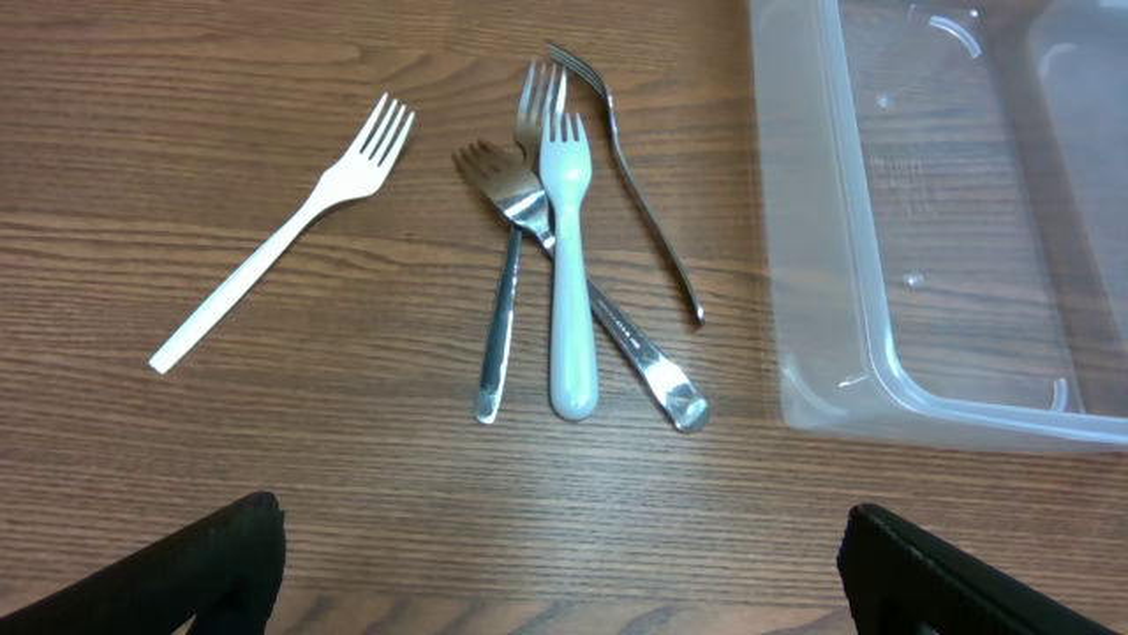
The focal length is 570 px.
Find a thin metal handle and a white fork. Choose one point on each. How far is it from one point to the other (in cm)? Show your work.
Thin metal handle: at (496, 360), depth: about 26.8 cm
White fork: at (566, 156), depth: about 28.6 cm
Gap in the image plane: about 10.6 cm
Depth gap = 28.6 - 26.8 = 1.8 cm
Straight-line distance = sqrt(gap in the image plane^2 + depth gap^2) = sqrt(10.6^2 + 1.8^2) = 10.8 cm
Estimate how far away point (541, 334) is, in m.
0.277
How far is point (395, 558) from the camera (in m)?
0.236
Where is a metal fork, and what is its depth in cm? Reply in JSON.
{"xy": [573, 62], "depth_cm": 33.2}
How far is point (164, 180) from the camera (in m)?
0.287
